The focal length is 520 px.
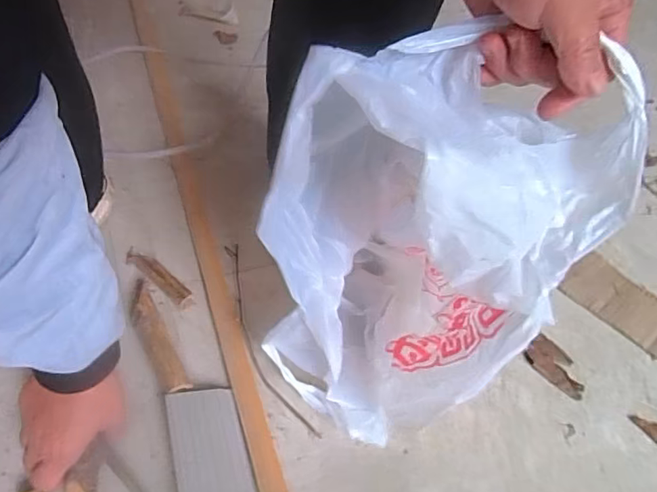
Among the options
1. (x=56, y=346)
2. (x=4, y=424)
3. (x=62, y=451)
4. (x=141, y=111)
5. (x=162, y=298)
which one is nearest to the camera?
(x=56, y=346)

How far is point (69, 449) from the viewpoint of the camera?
399 millimetres

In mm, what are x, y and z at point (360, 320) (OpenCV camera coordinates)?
(31, 83, 593)

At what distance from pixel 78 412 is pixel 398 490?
0.312m

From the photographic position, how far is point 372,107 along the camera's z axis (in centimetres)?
31.6

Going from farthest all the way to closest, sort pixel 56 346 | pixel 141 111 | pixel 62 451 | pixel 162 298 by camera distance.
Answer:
1. pixel 141 111
2. pixel 162 298
3. pixel 62 451
4. pixel 56 346

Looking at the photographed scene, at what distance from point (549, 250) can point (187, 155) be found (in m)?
0.551

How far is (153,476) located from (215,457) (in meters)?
0.061

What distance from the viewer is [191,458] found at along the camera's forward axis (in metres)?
0.470

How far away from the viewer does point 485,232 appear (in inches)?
13.16

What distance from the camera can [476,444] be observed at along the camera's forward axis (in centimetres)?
57.0

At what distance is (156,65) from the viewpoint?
89.3 cm

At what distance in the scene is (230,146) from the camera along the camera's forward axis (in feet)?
2.666

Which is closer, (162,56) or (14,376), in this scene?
(14,376)

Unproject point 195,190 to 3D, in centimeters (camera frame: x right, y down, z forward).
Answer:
(-19.5, -8.0, 72.3)

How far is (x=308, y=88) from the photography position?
335 mm

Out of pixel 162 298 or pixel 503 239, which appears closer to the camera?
pixel 503 239

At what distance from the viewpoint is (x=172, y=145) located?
0.779 metres

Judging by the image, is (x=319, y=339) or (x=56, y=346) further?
(x=319, y=339)

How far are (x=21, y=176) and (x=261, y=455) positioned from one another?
0.354 m

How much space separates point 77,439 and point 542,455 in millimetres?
460

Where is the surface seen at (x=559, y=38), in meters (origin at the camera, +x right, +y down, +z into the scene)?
(0.123, -0.114, 0.307)

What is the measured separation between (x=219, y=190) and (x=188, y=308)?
0.220 m
